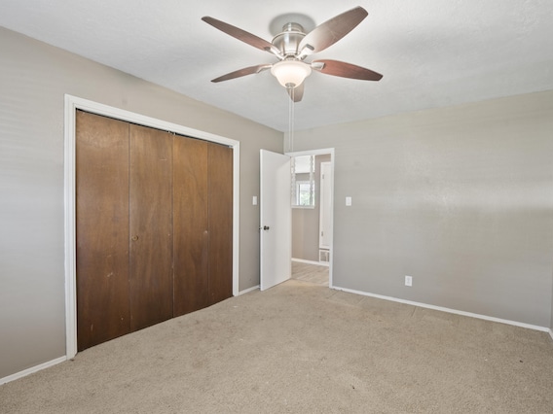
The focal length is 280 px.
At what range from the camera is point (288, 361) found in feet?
7.24

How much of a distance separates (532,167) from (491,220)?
0.63 meters

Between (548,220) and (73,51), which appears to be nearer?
(73,51)

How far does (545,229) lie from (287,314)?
273cm

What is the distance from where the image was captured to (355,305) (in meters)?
3.42

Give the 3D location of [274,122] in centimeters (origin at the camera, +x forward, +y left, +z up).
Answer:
(399, 4, 120)

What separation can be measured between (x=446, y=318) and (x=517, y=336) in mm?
587

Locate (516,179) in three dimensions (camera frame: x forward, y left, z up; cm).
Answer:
(290, -247, 28)

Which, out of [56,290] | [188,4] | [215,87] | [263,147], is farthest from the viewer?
[263,147]

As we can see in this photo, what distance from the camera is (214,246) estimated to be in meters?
3.39

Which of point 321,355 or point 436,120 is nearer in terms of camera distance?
point 321,355

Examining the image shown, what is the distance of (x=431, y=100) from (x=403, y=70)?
935 millimetres

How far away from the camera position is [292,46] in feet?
5.80

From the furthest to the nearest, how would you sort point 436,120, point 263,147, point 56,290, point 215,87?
point 263,147 → point 436,120 → point 215,87 → point 56,290

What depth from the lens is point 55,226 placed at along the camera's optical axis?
210cm

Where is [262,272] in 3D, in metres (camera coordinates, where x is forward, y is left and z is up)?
(3.89, 0.20, -0.92)

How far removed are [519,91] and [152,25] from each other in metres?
3.37

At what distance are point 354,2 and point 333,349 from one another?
2504 millimetres

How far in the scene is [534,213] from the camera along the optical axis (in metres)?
2.82

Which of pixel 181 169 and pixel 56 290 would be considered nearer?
pixel 56 290

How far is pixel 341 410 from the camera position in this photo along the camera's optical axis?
169cm

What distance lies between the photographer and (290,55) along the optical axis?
1.79 meters

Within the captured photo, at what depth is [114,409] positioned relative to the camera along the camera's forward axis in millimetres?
1669
